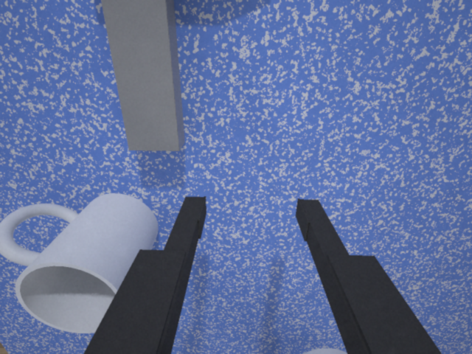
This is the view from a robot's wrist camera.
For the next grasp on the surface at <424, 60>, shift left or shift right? Right, as far as I can tell.
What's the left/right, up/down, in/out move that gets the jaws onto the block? 7.1 cm to the left, 8.9 cm up and 2.3 cm forward in the hand's frame.
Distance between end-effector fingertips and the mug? I estimate 11.8 cm.
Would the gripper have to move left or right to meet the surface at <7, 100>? That's left.
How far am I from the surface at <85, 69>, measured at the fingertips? Distance is 16.1 cm.
